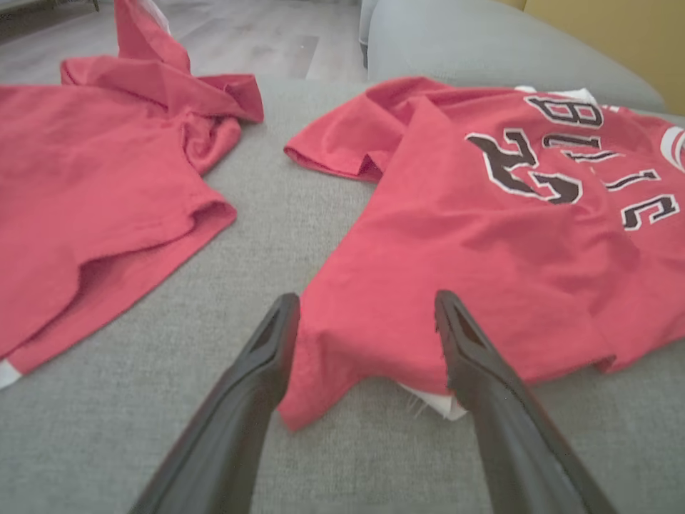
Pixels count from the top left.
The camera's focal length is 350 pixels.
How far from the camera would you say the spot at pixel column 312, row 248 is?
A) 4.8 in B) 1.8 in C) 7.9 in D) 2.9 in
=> C
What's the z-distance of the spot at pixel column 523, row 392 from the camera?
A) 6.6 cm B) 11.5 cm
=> A
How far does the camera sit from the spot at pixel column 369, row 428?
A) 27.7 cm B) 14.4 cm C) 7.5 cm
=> B
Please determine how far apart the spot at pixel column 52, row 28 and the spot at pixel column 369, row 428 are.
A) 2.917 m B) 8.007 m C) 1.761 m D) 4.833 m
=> A
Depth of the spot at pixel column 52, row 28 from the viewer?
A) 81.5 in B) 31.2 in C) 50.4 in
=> A
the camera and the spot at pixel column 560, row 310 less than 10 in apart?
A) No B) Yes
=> B
